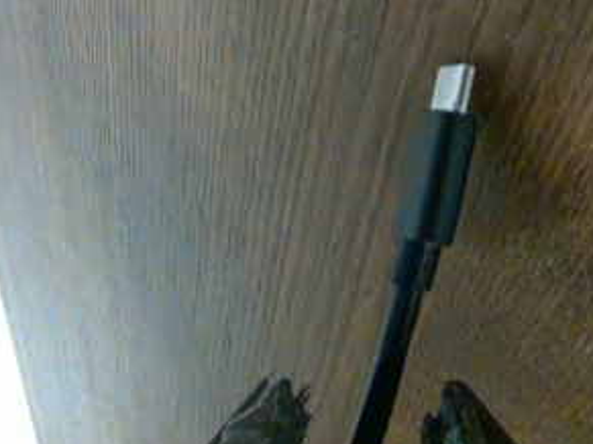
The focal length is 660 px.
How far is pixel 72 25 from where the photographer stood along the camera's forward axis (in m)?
0.191

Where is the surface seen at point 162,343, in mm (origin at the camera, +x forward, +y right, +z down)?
(241, -46, 42)

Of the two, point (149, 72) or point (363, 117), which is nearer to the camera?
point (363, 117)

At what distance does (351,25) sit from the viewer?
0.110m

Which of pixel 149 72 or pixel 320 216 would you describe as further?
pixel 149 72

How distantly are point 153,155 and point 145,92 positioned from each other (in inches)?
0.77

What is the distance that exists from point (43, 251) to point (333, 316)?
19.8 cm

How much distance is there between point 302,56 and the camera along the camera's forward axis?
0.402 feet

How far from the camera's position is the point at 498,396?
12.0 centimetres

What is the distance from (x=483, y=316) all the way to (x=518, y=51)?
0.159ft

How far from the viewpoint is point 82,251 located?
0.266 m

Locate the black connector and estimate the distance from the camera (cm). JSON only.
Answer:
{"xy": [437, 170], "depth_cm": 9.1}

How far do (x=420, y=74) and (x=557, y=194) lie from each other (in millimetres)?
28

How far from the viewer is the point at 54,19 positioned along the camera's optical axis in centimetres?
19.9

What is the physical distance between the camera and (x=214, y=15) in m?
0.138

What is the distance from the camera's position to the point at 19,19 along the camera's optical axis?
0.220 metres

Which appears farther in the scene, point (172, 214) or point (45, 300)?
point (45, 300)

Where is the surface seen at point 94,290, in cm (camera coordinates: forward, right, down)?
(27.6, -7.9, 2.6)
